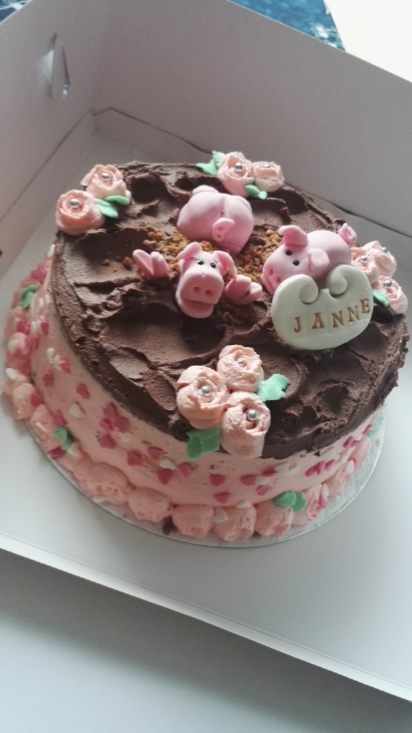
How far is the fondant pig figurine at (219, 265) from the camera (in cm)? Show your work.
Opposite edges: (175, 290), (262, 290)
Real size ≈ 4.6 cm
Size in the image = 262 - 175 = 87 px
Focal length ≈ 520 px
Distance from the camera = focal length × real size / size in the image = 520 × 4.6 / 87 = 27.5 cm
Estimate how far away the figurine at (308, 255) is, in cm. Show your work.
Opposite edges: (264, 263), (350, 262)
Real size ≈ 5.3 cm
Size in the image = √((350 - 264)² + (263 - 262)²) = 86 px
Distance from the camera = focal length × real size / size in the image = 520 × 5.3 / 86 = 32.0 cm
